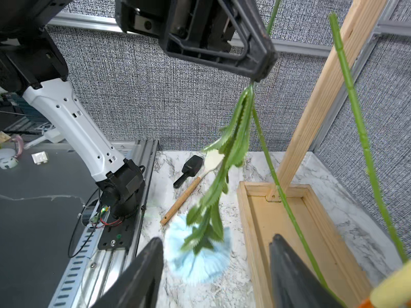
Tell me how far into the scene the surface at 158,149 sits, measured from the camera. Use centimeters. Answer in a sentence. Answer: Relative to the camera, the surface at 158,149 sits at a depth of 75.0 cm.
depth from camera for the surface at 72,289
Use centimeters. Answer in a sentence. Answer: Relative to the camera, the surface at 72,289 sits at a depth of 36.3 cm.
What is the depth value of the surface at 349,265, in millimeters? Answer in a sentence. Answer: Along the camera's viewing axis, the surface at 349,265 is 381 mm out.
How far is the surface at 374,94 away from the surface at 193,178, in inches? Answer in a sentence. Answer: Taking depth into account, the surface at 374,94 and the surface at 193,178 are 27.3 in apart.
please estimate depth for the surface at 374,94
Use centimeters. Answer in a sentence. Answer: Looking through the camera, the surface at 374,94 is about 56.4 cm away.
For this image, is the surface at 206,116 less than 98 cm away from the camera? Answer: Yes.
